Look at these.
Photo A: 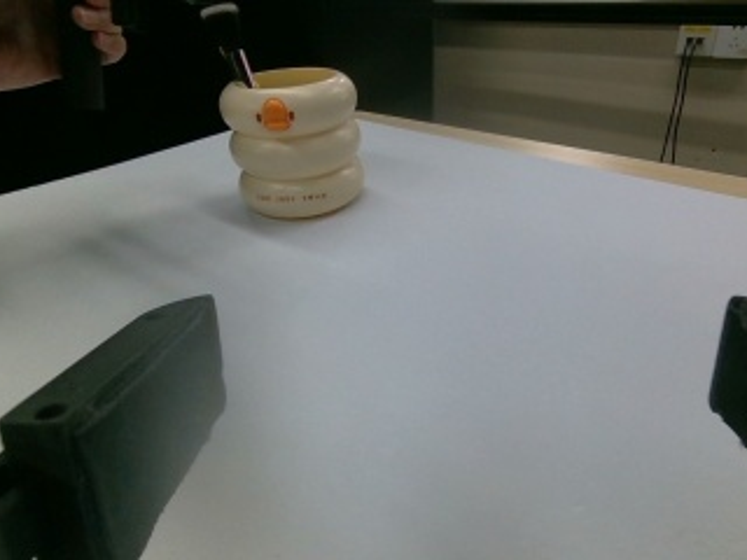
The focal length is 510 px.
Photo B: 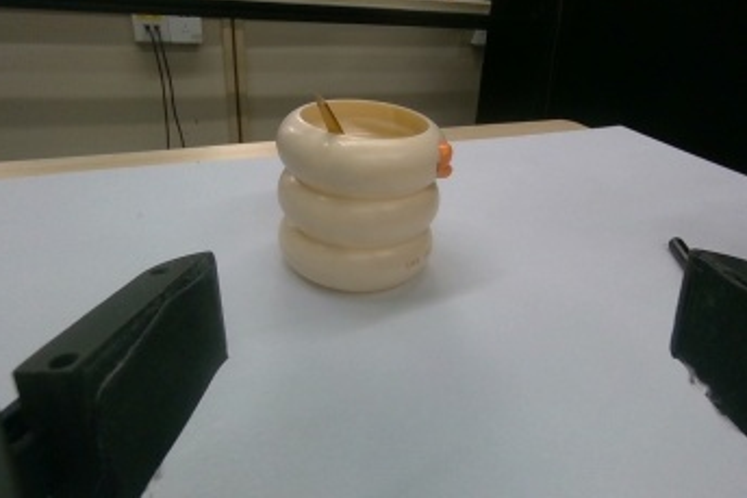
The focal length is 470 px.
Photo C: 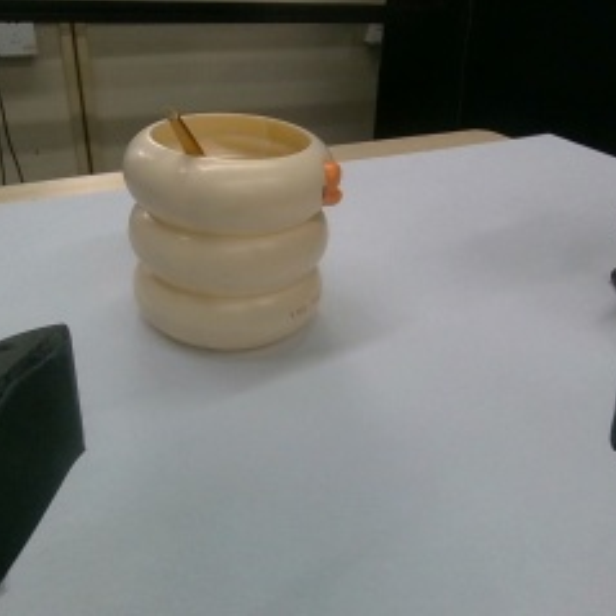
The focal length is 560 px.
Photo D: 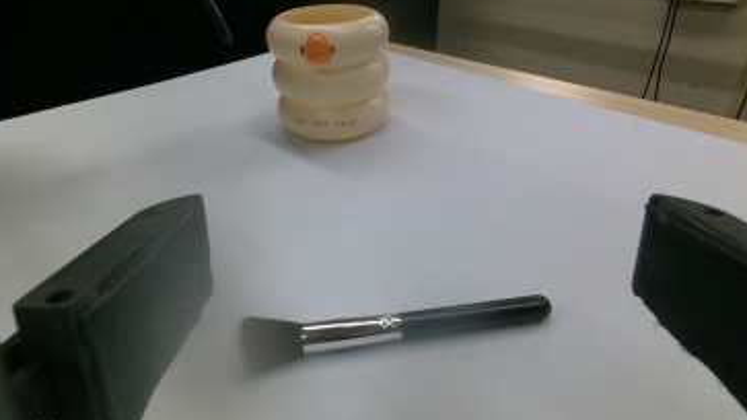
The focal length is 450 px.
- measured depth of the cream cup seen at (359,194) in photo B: 25.5 cm
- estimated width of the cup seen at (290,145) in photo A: 9.5 cm
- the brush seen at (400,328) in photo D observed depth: 20.3 cm
